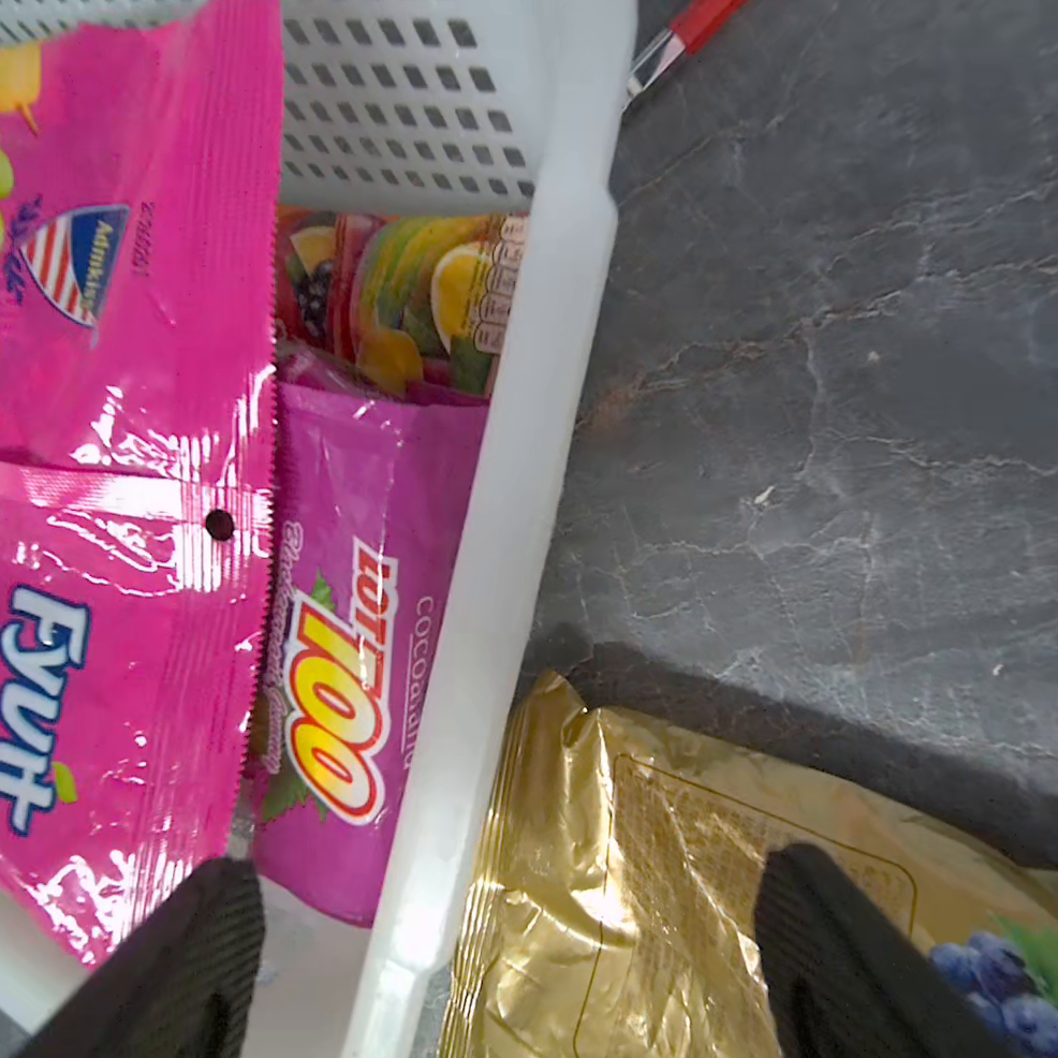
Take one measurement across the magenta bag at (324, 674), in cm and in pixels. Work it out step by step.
True span ≈ 12.6 cm
Edges: (280, 883), (383, 396)
Span in the image = √((383 − 280)² + (883 − 396)²) = 498 px
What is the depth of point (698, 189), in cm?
23.1
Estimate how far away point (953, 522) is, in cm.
19.9
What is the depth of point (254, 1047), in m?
0.17
